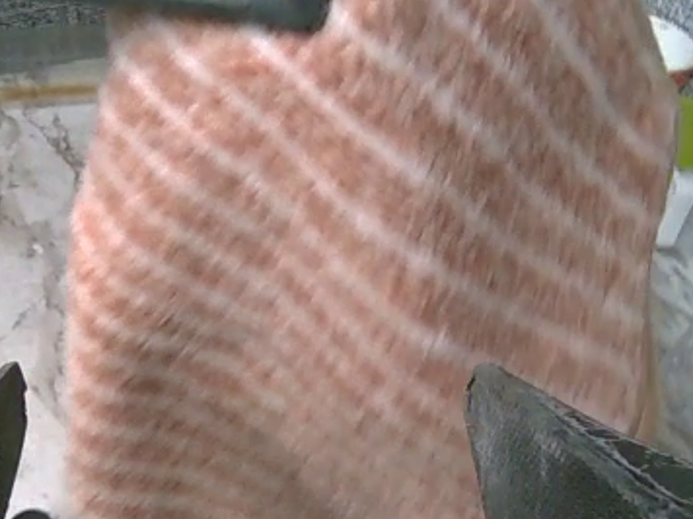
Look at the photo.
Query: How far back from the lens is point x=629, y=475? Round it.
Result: About 10 cm.
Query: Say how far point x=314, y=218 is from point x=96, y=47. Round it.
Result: About 65 cm.
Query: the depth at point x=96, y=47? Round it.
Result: About 73 cm.
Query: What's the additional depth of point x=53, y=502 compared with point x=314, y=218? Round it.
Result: About 26 cm.
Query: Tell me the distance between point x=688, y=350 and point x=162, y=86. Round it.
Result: About 50 cm.
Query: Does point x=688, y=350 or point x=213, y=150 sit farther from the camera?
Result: Point x=688, y=350.
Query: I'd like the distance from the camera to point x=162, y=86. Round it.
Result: About 15 cm.
